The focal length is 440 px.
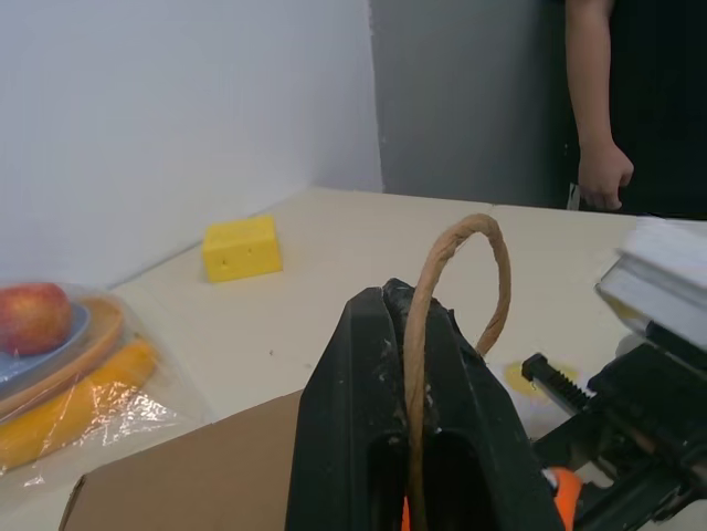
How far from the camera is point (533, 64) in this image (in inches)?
33.50

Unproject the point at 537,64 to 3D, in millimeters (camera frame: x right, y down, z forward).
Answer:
(361, -399, 849)

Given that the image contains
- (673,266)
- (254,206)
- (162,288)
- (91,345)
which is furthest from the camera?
(254,206)

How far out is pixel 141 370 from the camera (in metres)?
0.38

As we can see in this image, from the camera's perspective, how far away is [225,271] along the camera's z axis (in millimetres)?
552

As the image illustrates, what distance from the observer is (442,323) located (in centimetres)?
7.1

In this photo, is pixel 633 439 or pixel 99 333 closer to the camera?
pixel 633 439

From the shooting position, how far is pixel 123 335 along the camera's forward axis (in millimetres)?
400

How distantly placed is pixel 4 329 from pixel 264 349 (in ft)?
0.72

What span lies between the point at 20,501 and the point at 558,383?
0.35 m

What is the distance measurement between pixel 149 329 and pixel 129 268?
159 millimetres

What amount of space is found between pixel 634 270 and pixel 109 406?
1.237 ft

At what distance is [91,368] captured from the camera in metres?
0.36

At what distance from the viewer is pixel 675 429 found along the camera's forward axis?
0.14 meters

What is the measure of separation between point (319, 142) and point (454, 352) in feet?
2.73

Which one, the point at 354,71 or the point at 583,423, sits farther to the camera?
the point at 354,71

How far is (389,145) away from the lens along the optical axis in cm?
102.1

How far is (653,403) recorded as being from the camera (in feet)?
0.47

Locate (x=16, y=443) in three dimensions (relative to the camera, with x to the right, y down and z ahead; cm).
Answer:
(-24.6, 12.8, 31.3)

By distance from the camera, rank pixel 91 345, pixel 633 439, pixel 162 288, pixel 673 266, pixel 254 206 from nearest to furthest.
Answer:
pixel 673 266
pixel 633 439
pixel 91 345
pixel 162 288
pixel 254 206

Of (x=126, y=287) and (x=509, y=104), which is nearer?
(x=126, y=287)

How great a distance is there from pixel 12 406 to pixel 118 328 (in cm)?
10.1

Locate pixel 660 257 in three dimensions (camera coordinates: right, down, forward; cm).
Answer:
(7.9, -0.3, 11.2)
